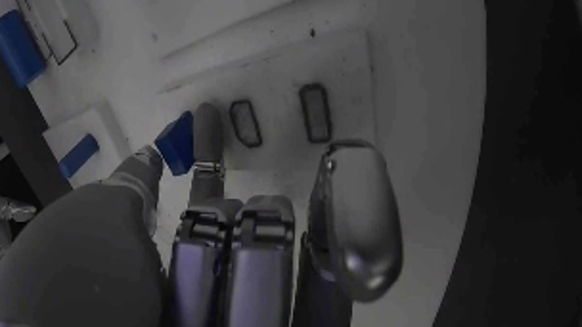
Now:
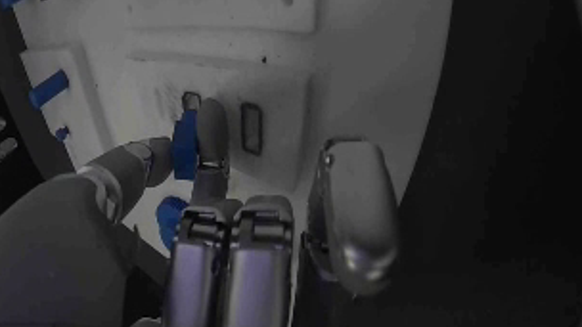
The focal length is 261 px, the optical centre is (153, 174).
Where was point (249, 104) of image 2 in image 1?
[308, 86]
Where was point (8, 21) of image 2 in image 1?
[27, 103]
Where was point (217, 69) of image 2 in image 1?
[265, 63]
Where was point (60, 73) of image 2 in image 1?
[87, 137]
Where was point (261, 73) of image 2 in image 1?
[313, 48]
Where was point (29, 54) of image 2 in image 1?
[52, 131]
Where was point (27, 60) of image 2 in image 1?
[51, 137]
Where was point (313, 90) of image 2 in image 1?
[370, 45]
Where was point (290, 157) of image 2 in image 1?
[364, 129]
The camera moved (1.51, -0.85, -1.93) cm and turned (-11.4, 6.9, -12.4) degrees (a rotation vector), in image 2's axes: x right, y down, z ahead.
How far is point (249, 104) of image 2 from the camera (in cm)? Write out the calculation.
Match in image 1: (308, 86)
Lens distortion: too large to triangulate
Depth by eye ≈ 11.6 cm
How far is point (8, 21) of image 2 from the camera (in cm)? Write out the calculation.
Match in image 1: (27, 103)
Lens distortion: too large to triangulate
Depth by eye ≈ 32.9 cm
